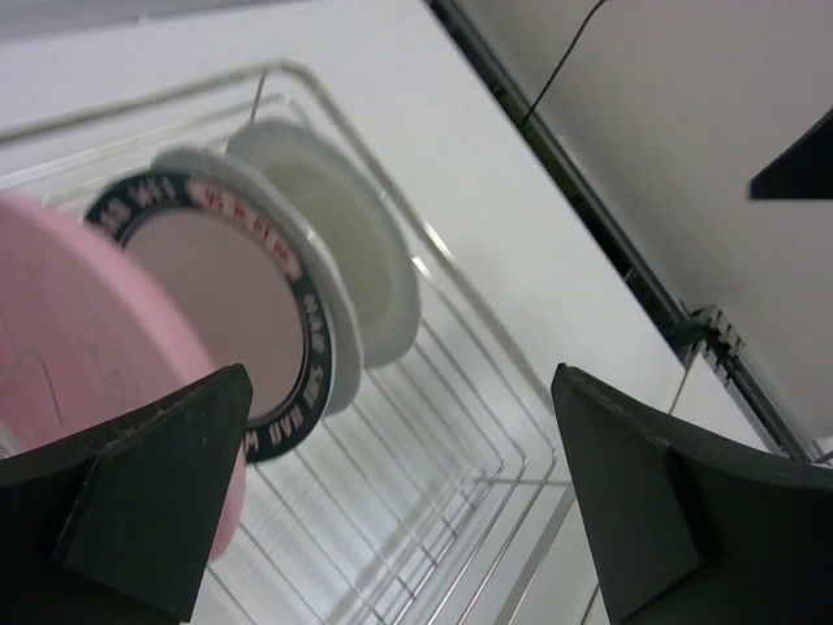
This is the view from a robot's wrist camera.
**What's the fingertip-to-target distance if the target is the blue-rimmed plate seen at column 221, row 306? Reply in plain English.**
181 mm from the fingertips.

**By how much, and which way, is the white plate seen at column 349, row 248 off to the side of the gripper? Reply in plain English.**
Close to 35 mm to the left.

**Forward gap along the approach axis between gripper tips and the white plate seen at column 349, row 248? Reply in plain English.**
Approx. 147 mm.

